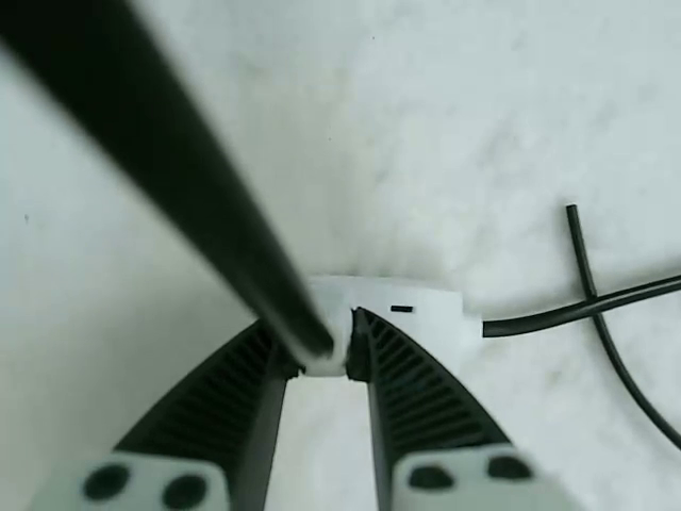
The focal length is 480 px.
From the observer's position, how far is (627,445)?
0.489 feet

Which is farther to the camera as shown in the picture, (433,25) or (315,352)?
(433,25)

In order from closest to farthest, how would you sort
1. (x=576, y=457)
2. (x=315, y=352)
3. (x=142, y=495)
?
(x=142, y=495) < (x=315, y=352) < (x=576, y=457)

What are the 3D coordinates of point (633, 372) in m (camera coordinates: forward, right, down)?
(0.151, 0.088, 0.036)

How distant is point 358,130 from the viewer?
6.18 inches

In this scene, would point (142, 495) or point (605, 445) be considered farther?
point (605, 445)

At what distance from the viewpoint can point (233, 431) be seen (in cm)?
8.7

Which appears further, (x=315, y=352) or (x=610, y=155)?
(x=610, y=155)

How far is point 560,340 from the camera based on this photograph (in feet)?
0.497

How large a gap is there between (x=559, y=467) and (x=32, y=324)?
170 mm

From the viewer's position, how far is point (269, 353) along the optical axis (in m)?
0.112

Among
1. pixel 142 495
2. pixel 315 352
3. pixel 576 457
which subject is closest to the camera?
pixel 142 495

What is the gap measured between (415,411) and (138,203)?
11.2 cm

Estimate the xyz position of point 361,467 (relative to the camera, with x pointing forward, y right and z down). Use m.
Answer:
(0.148, 0.003, 0.065)

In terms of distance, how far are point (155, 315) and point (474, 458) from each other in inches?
4.36

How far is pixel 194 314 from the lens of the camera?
152mm

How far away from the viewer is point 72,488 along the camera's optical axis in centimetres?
6.9

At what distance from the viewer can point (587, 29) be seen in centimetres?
16.1

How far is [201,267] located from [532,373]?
0.109 meters

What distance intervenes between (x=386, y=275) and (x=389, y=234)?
1.3 centimetres

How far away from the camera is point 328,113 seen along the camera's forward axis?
157 millimetres

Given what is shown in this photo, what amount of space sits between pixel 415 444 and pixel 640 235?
4.48 inches

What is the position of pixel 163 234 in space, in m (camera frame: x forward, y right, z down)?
(0.154, -0.060, -0.007)
